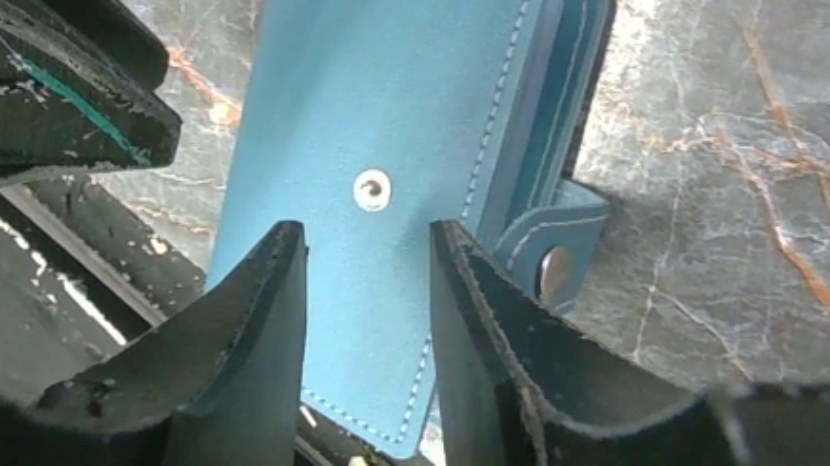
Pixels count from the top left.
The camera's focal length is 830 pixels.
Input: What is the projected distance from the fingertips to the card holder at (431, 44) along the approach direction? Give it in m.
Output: Looks like 0.039 m.
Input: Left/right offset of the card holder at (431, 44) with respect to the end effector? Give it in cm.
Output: Just about 1.2 cm to the right.
